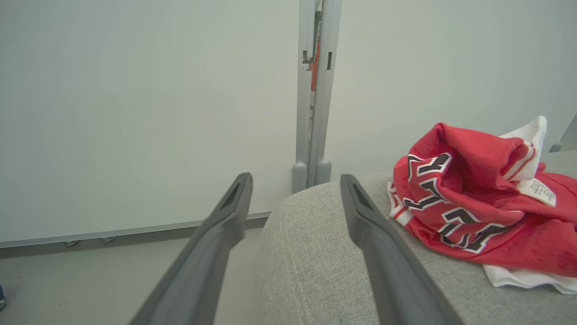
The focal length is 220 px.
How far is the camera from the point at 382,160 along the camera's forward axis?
0.607 metres

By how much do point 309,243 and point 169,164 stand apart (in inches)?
15.94

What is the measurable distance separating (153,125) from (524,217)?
0.558m

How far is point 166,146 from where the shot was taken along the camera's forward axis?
1.560 feet

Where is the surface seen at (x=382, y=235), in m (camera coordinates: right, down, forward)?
(0.033, 0.026, 0.076)

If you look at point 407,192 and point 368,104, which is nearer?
point 407,192

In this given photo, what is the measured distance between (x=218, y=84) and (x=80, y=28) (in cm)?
23.9

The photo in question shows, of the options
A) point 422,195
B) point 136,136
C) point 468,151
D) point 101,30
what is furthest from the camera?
point 136,136

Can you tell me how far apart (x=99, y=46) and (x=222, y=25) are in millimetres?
215

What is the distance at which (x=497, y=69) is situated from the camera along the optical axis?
21.04 inches

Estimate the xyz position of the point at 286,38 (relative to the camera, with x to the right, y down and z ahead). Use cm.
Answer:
(-0.3, -23.8, 42.4)

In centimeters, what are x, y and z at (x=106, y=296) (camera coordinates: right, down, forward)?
(-40.7, 30.4, 47.6)

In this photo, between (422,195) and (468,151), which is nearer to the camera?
(468,151)

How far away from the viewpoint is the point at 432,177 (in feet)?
0.537

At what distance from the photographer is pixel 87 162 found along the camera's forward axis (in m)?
0.457

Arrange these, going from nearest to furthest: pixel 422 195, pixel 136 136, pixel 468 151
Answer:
pixel 468 151, pixel 422 195, pixel 136 136

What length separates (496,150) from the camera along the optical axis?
0.150 meters

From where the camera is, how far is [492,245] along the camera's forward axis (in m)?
0.168

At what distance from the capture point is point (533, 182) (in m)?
0.186

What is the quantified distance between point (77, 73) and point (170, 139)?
7.49 inches

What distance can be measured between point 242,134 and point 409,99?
411mm

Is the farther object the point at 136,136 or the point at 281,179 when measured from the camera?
the point at 281,179

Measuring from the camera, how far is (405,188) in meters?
0.210
